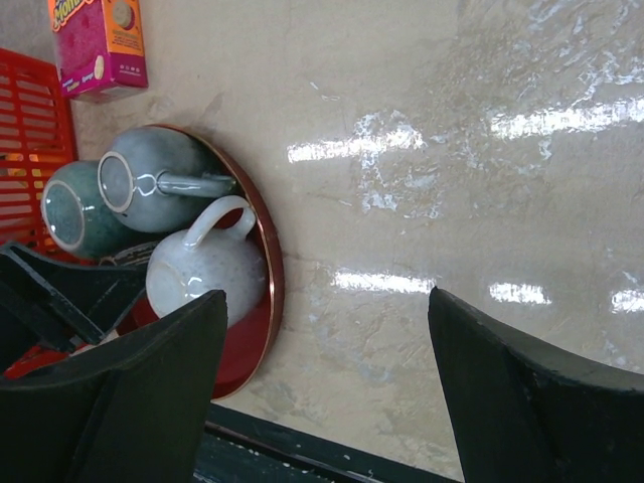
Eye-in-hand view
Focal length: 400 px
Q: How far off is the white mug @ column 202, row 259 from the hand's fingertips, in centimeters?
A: 19.6
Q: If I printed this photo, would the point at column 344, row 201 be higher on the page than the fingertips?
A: yes
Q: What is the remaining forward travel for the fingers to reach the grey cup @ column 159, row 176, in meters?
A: 0.171
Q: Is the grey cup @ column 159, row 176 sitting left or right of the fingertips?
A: left
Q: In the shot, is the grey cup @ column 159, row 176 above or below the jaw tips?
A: above
